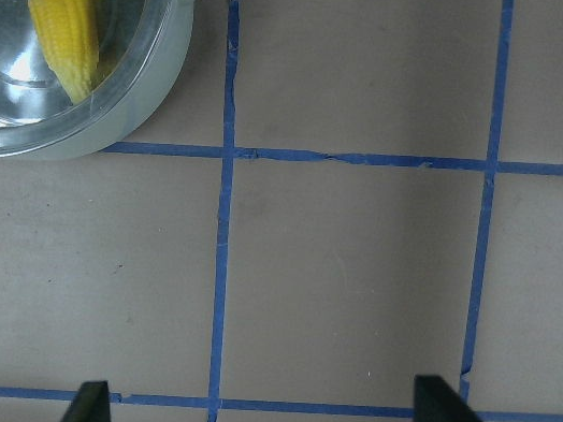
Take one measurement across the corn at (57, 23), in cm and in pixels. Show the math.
Real span ≈ 4.5 cm
Endpoints: (35, 30), (96, 12)
Span in the image = √((96 − 35)² + (30 − 12)²) = 64 px
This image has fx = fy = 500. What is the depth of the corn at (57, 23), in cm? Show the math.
Distance = focal length × real span / span in the image = 500 × 4.5 / 64 = 35.2 cm
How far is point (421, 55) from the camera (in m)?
0.439
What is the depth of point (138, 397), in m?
0.478
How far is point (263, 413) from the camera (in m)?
0.480
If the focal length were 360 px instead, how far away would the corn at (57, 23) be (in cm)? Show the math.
Distance = focal length × real span / span in the image = 360 × 4.5 / 64 = 25.3 cm
